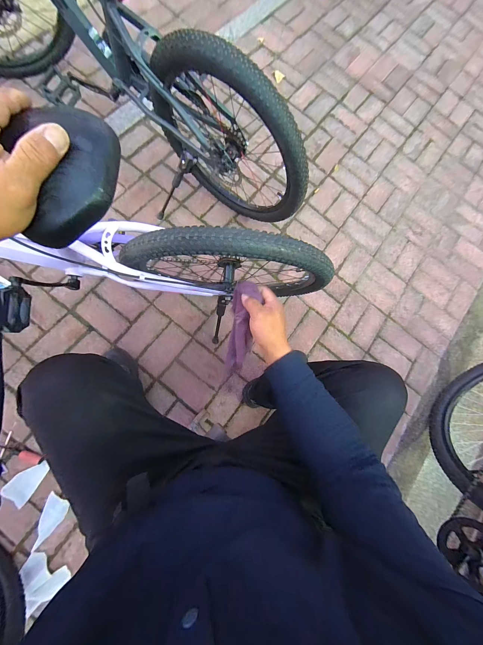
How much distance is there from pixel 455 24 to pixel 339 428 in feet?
7.819

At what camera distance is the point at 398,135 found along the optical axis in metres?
1.180

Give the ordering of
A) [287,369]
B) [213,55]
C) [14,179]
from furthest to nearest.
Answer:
[213,55]
[287,369]
[14,179]

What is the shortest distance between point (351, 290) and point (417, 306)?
30.9 cm

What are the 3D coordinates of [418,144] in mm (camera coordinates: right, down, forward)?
(892, -894, 1187)

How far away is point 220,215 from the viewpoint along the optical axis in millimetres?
990

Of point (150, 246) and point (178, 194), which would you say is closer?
point (150, 246)

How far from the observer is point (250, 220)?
1.020 metres

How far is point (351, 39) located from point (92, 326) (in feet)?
6.312

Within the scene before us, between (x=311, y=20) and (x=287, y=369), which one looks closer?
(x=287, y=369)

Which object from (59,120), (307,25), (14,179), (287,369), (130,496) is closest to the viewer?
(14,179)

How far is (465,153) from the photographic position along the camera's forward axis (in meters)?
1.224

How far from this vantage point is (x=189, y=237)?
1.302 feet

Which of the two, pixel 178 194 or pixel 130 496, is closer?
pixel 130 496

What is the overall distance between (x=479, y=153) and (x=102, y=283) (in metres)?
1.916

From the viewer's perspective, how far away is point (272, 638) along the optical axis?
161 millimetres

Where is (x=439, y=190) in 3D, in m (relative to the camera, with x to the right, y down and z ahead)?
(0.972, -0.647, 1.159)

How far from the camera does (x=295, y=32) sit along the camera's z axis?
1208mm

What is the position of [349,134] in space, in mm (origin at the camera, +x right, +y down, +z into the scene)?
(528, -913, 1146)

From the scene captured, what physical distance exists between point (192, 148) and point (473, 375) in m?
1.334

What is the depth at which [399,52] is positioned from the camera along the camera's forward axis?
1257 mm

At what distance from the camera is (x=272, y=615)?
174 mm

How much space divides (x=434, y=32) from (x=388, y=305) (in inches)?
63.03
